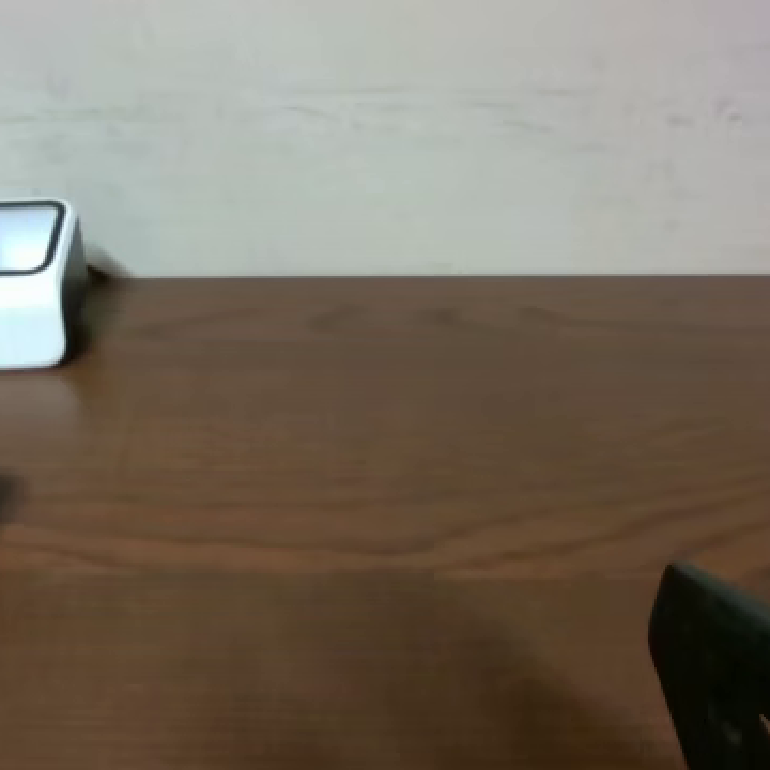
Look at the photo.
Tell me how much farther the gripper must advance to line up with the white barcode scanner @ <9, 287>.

36.7 centimeters in the pointing direction.

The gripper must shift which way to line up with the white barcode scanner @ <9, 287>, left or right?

Left, judging by the image.

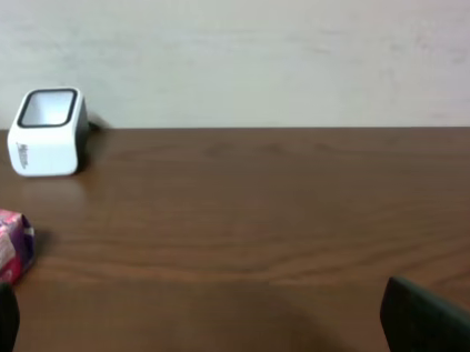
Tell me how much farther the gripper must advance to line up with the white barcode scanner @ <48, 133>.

36.7 centimeters in the pointing direction.

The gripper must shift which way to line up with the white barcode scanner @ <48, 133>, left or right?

Left, judging by the image.

